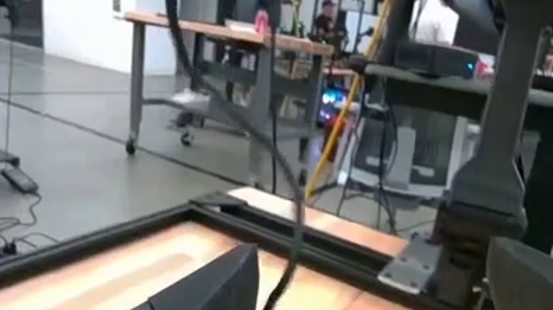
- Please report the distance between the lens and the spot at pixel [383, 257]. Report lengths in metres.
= 0.56
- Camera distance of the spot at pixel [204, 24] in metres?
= 2.96
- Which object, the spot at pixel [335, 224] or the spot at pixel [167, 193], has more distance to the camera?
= spot at pixel [167, 193]
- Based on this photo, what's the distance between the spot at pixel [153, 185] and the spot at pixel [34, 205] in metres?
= 0.65
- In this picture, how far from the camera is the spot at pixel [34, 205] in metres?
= 2.36
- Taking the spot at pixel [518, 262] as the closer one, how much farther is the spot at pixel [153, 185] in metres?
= 2.73
